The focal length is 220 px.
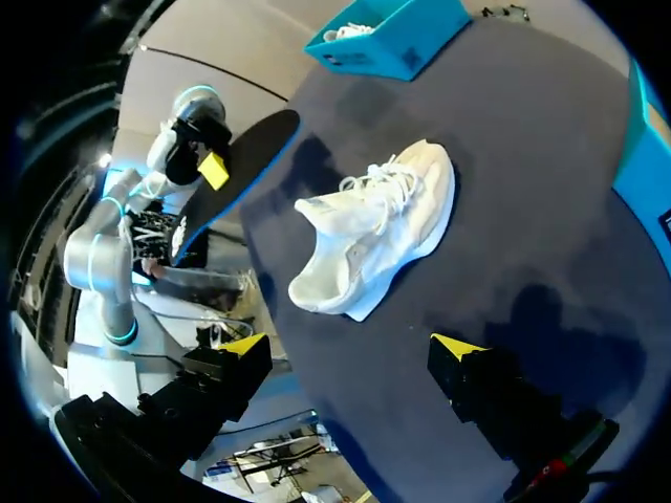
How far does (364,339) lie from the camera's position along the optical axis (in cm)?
34.0

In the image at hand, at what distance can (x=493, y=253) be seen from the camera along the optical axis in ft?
0.752

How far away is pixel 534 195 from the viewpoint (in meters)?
0.195

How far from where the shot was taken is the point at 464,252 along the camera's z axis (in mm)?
255

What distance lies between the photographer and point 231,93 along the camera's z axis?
104.4cm

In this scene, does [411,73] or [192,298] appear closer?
[411,73]

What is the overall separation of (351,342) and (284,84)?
169.7 cm

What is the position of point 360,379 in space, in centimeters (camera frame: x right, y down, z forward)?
(1.7, 20.6, 33.2)

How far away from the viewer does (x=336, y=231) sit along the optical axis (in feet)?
0.648

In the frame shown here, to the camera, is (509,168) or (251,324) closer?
(509,168)

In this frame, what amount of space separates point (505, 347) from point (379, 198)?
0.233m

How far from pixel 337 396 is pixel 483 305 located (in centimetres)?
30.7

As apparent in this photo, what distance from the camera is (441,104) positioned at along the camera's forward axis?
28.8cm

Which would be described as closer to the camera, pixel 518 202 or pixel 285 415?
pixel 518 202

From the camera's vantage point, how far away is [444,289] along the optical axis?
0.268 meters

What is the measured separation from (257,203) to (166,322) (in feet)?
7.806

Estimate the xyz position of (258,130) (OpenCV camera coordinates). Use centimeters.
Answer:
(-10.3, -14.3, 20.2)

